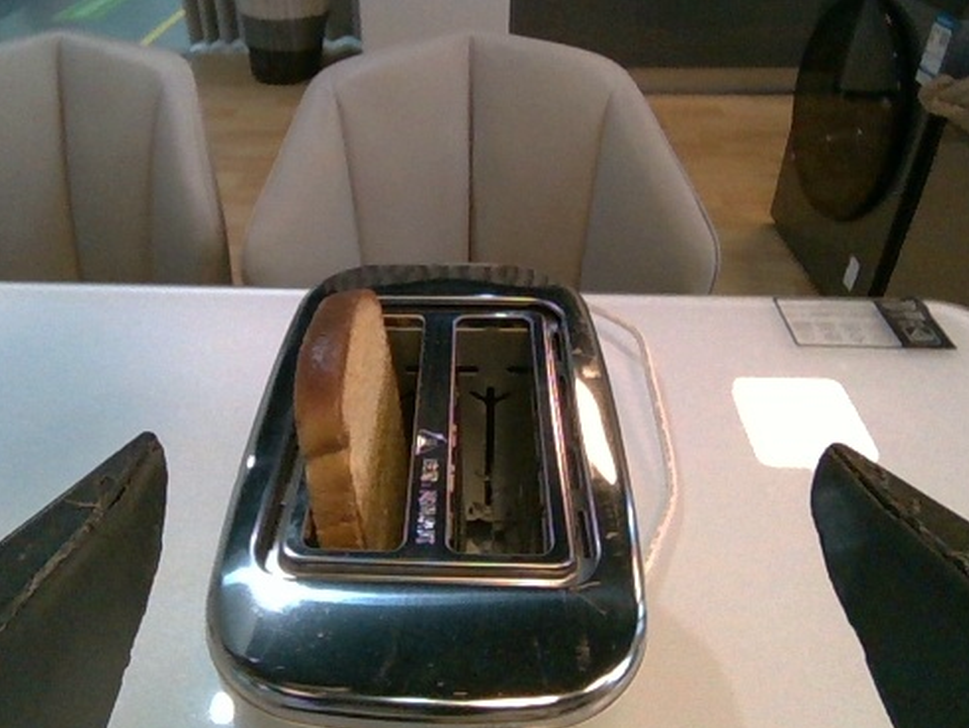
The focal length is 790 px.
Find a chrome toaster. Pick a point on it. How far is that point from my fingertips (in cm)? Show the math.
Where the fingertips would meet: at (484, 466), depth ≈ 10.0 cm
Chrome toaster: at (434, 639), depth ≈ 25.2 cm
Forward = object depth - fingertip depth = 25.2 - 10.0 = 15.2 cm
Right of the fingertips ≈ -0.4 cm
Down from the fingertips ≈ 9.0 cm
Distance = sqrt(forward^2 + right^2 + down^2) = sqrt(15.2^2 + (-0.4)^2 + 9.0^2) = 17.7 cm
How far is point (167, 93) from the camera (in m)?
0.91
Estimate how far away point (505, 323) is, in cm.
40.0
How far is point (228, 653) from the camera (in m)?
0.25
